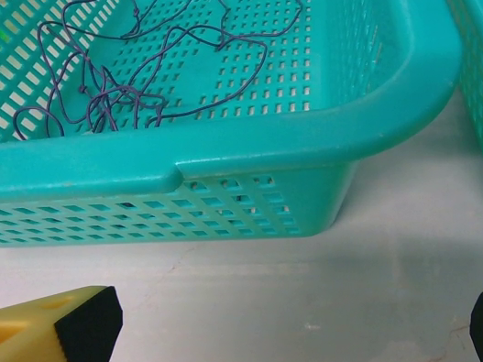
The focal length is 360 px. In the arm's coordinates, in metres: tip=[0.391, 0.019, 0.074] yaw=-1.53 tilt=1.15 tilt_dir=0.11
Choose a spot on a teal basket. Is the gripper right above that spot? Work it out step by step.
Teal basket: at (211, 170)
Going straight down, the gripper lands at: (316, 359)
Gap right in the picture ≈ -0.012 m
Gap up in the picture ≈ 0.015 m
Picture right, in the arm's axes = (cos(yaw), sin(yaw)) = (cos(-1.53), sin(-1.53)) = (0.041, -0.999)
Picture up, in the arm's axes = (-sin(yaw), cos(yaw)) = (0.999, 0.041)
Move = gap right · picture right + gap up · picture up = -0.012 · (0.041, -0.999) + 0.015 · (0.999, 0.041) = (0.014, 0.013) m
Target = tip + move = (0.391, 0.019) + (0.014, 0.013) = (0.405, 0.032) m
Length of the move = √(0.014² + 0.013²) = 0.019 m
Lined up (within 0.02 m)? 0.019 < 0.02, so yes
